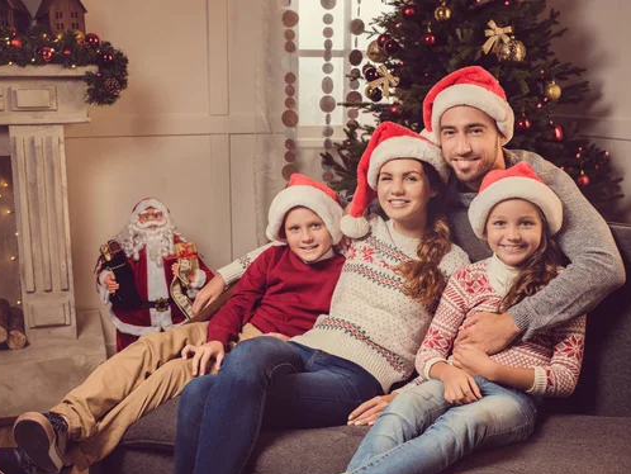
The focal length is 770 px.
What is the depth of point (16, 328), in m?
3.242
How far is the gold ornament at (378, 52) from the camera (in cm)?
310.7
